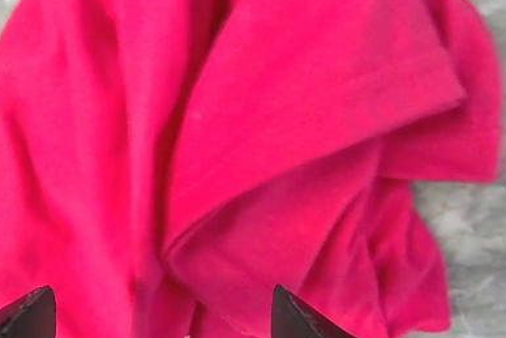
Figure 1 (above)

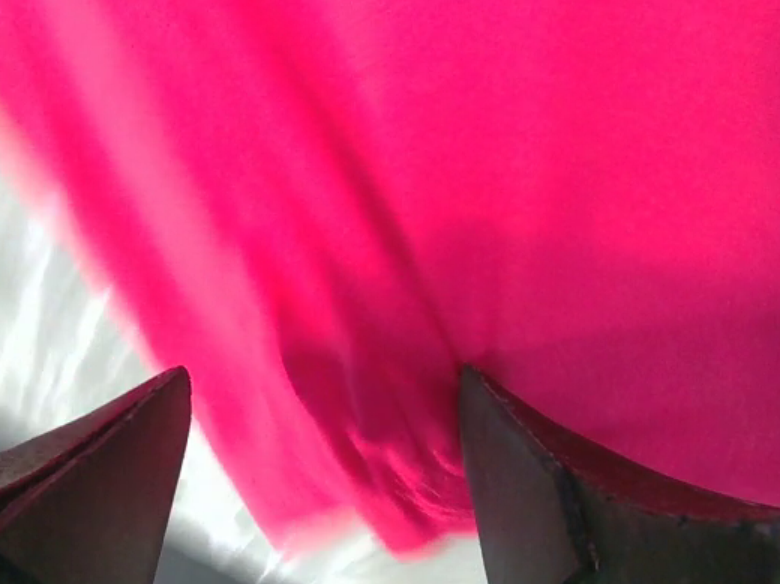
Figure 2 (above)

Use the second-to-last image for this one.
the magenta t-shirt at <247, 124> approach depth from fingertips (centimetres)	4.4
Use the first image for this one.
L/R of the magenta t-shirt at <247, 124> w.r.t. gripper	right
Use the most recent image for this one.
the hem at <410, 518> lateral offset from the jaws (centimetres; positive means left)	-2.6
